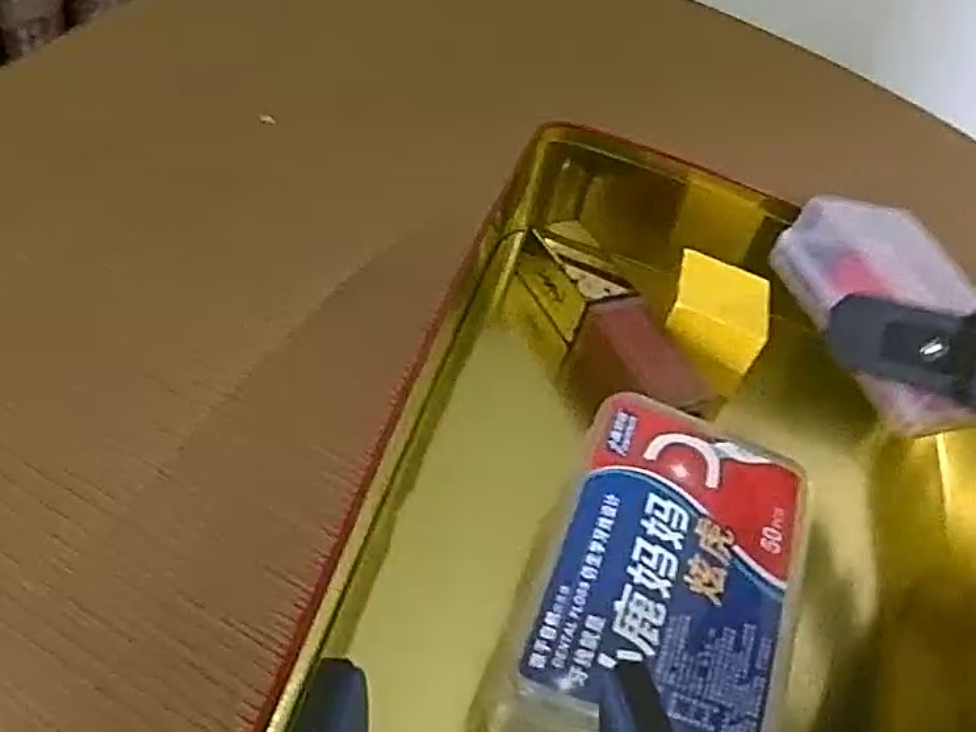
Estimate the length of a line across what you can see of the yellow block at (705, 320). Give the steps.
Real size: about 3.1 cm
Edge pixels: (671, 307), (764, 344)
Size in the image = sqrt((764 - 671)^2 + (344 - 307)^2) = 100 px
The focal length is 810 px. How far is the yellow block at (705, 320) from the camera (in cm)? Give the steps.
Distance from the camera = focal length * real size / size in the image = 810 * 3.1 / 100 = 25.1 cm
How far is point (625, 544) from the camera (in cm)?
17.1
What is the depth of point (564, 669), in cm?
15.5
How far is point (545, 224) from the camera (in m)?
0.278
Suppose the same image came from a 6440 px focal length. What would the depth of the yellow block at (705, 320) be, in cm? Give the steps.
Distance from the camera = focal length * real size / size in the image = 6440 * 3.1 / 100 = 199.6 cm
